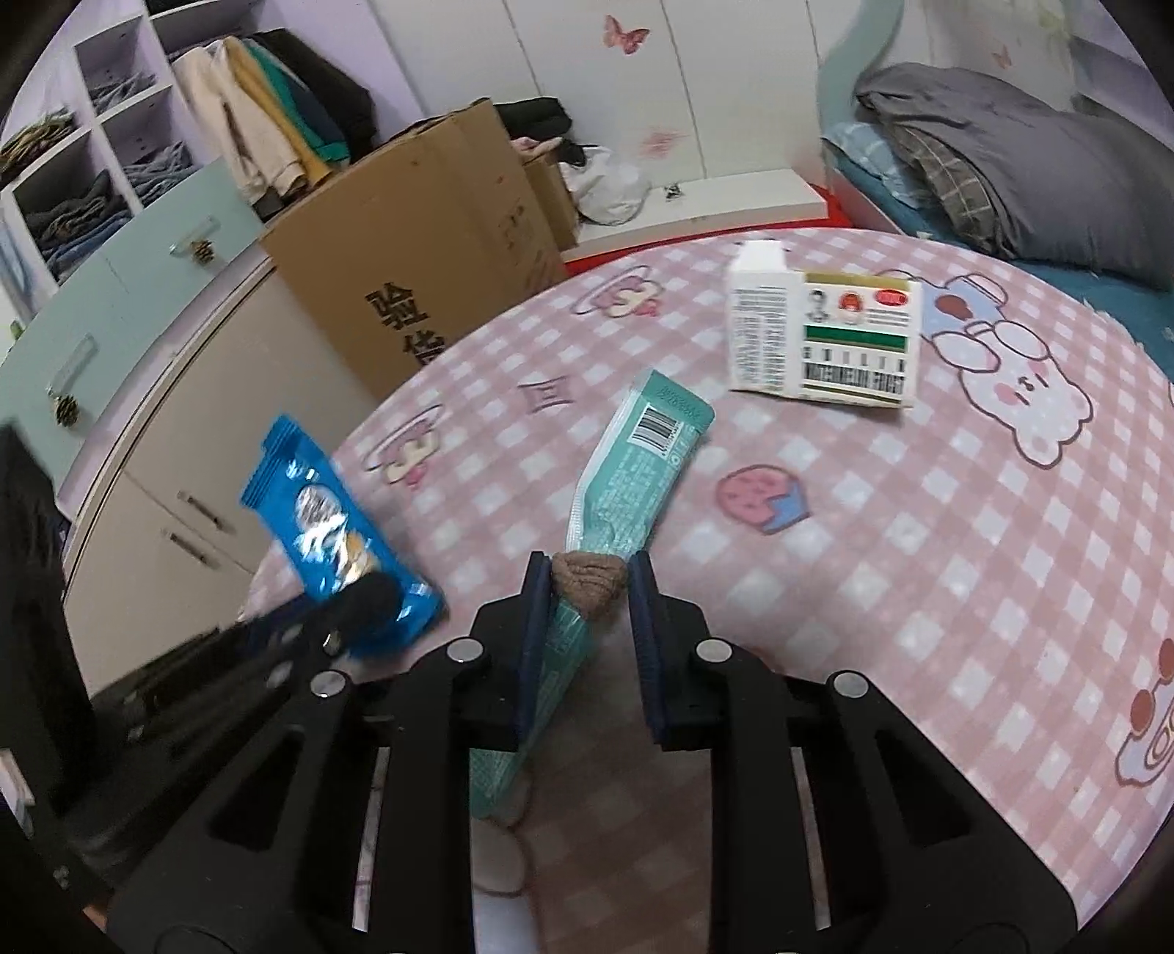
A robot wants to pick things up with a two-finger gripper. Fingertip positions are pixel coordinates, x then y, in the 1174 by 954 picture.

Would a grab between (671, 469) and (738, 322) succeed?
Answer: No

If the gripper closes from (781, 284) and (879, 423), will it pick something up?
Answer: No

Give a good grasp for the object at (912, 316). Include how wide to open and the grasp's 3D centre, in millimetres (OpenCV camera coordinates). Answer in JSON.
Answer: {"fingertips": [[721, 324], [929, 365]], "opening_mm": 88, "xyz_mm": [90, -42, 155]}

